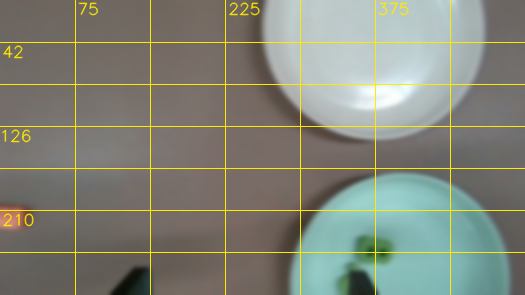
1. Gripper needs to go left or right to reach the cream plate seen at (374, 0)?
right
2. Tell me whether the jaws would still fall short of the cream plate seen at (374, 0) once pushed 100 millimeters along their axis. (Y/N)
Y.
